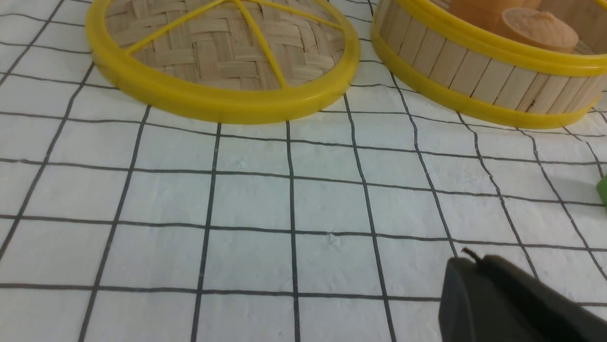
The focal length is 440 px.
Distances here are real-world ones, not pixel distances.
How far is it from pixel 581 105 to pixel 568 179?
80mm

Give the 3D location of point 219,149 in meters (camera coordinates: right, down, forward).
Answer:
(-0.056, -0.015, 0.296)

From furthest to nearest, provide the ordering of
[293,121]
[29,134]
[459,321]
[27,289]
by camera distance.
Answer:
[293,121] → [29,134] → [27,289] → [459,321]

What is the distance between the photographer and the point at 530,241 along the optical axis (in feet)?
0.956

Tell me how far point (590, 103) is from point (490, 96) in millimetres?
104

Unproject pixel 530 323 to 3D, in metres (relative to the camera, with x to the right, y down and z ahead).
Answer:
(0.044, 0.030, 0.088)

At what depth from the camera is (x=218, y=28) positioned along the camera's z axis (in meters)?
0.336

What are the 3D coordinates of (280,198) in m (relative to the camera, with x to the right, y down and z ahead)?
(-0.014, 0.017, 0.275)

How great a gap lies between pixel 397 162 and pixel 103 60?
0.715ft

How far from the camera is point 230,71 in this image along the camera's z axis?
0.317 metres

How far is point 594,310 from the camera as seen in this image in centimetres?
26.3

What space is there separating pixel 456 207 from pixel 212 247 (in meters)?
0.164

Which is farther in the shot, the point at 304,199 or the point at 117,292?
the point at 304,199

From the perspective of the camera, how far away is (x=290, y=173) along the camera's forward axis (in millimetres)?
292

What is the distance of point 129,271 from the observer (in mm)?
223

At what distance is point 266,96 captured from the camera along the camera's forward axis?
1.027 feet

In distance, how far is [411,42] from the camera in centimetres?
38.1

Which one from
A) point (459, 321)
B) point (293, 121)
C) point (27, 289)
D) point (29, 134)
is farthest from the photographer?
point (293, 121)

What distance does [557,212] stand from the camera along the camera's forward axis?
1.040 ft

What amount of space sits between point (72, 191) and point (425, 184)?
8.74 inches

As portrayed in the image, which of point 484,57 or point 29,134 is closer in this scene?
point 29,134

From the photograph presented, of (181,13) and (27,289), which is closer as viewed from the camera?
(27,289)

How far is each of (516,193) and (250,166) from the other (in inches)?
7.53
